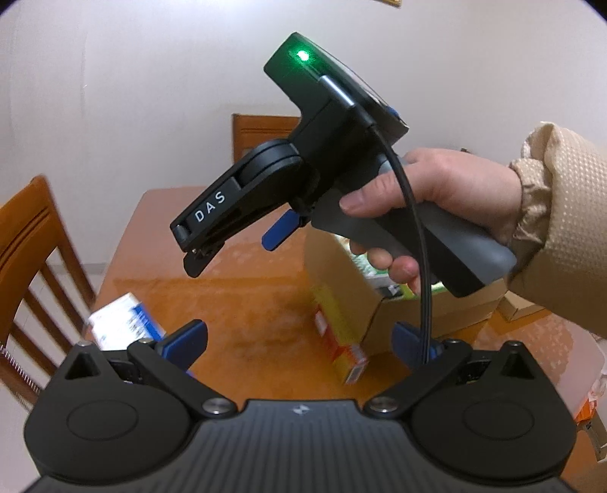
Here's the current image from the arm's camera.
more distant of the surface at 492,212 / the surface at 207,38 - the surface at 207,38
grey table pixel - can't see any grey table
